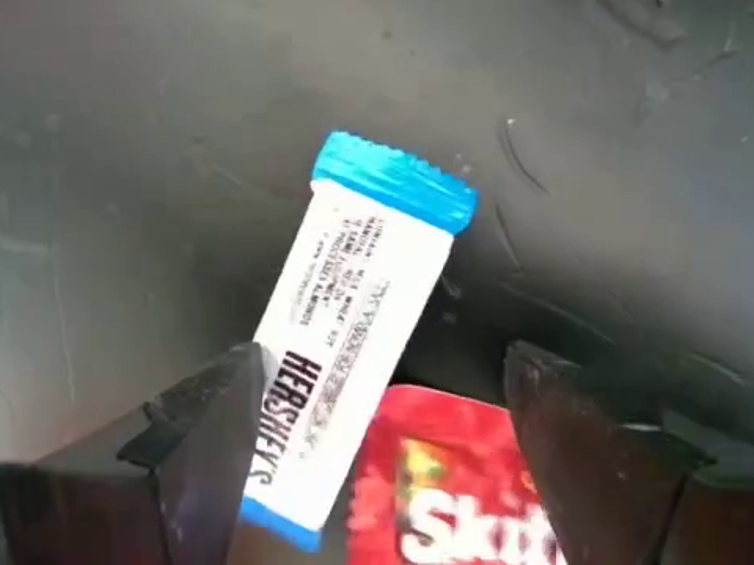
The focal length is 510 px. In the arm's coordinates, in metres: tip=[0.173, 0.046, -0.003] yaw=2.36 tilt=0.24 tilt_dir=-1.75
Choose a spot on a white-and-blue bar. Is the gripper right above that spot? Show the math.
White-and-blue bar: at (351, 320)
Where the gripper would land: (389, 366)
Error right in the image ≈ -0.008 m
Error up in the image ≈ 0.011 m
Image right, in the arm's axes = (cos(yaw), sin(yaw)) = (cos(2.36), sin(2.36)) = (-0.710, 0.704)
Image up, in the arm's axes = (-sin(yaw), cos(yaw)) = (-0.704, -0.710)
Move = error right × image right + error up × image up = -0.008 × (-0.710, 0.704) + 0.011 × (-0.704, -0.710) = (-0.002, -0.013) m
New position = tip + move = (0.173, 0.046) + (-0.002, -0.013) = (0.171, 0.033) m
Distance to move = √((-0.002)² + (-0.013)²) = 0.013 m
Lined up (within 0.02 m)? 0.013 < 0.02, so yes
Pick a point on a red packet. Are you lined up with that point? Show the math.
Red packet: at (445, 481)
Where the gripper would land: (389, 366)
Error right in the image ≈ 0.013 m
Error up in the image ≈ -0.026 m
Image right, in the arm's axes = (cos(yaw), sin(yaw)) = (cos(2.36), sin(2.36)) = (-0.710, 0.704)
Image up, in the arm's axes = (-sin(yaw), cos(yaw)) = (-0.704, -0.710)
Move = error right × image right + error up × image up = 0.013 × (-0.710, 0.704) + (-0.026) × (-0.704, -0.710) = (0.009, 0.028) m
New position = tip + move = (0.173, 0.046) + (0.009, 0.028) = (0.182, 0.074) m
Distance to move = √(0.009² + 0.028²) = 0.029 m
Lined up (within 0.02 m)? 0.029 ≥ 0.02, so no
